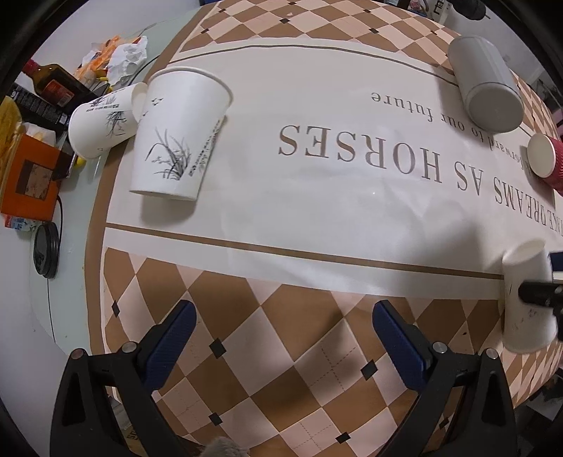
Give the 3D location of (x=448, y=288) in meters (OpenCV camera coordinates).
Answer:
(0.133, 0.041, 0.132)

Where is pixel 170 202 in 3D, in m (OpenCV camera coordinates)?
(-0.093, -0.030, 0.160)

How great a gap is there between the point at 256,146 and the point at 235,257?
0.285 feet

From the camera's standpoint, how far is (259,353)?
5.55 inches

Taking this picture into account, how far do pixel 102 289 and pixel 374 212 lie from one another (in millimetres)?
262

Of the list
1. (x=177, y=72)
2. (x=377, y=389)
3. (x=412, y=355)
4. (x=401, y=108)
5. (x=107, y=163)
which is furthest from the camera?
(x=107, y=163)

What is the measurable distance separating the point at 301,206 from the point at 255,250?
0.044m

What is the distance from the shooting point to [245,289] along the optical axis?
0.147m

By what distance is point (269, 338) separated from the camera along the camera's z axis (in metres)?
0.142

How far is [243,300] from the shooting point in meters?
0.147

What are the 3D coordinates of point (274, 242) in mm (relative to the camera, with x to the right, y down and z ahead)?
(-6, 3, 148)

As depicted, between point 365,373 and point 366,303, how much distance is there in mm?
58

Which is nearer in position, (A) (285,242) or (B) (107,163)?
(A) (285,242)

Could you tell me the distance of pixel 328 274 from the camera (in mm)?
143

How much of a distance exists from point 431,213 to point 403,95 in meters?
0.119

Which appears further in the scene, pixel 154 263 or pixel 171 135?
pixel 154 263

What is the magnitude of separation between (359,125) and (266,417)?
254 mm

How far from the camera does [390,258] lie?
140 millimetres

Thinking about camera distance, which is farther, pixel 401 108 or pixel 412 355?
pixel 401 108

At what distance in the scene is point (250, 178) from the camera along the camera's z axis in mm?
155

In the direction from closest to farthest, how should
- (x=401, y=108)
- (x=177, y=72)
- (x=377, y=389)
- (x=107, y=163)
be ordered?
(x=177, y=72) < (x=377, y=389) < (x=401, y=108) < (x=107, y=163)

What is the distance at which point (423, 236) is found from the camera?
0.138 m

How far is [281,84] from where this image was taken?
6.37 inches
